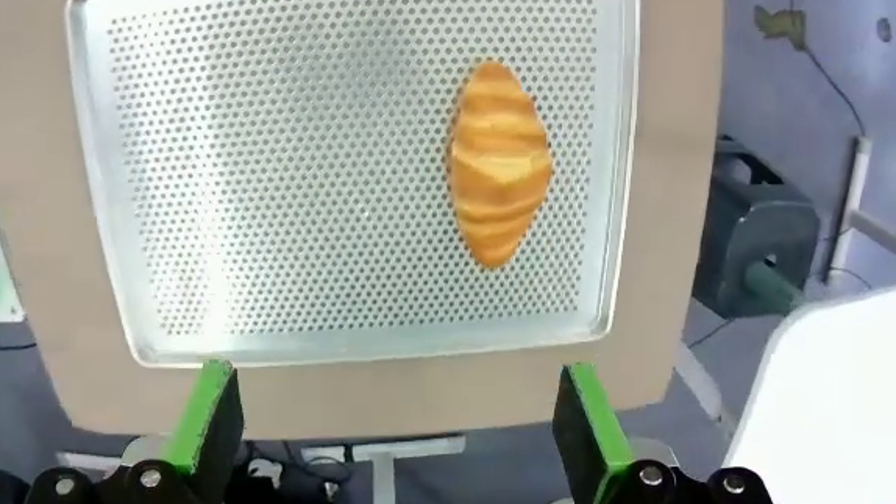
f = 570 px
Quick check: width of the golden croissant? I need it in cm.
6.8 centimeters
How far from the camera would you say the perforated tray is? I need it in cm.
38.1 centimeters
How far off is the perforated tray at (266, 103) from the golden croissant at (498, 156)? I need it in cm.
16.2 centimeters
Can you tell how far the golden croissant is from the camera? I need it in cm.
35.5 centimeters
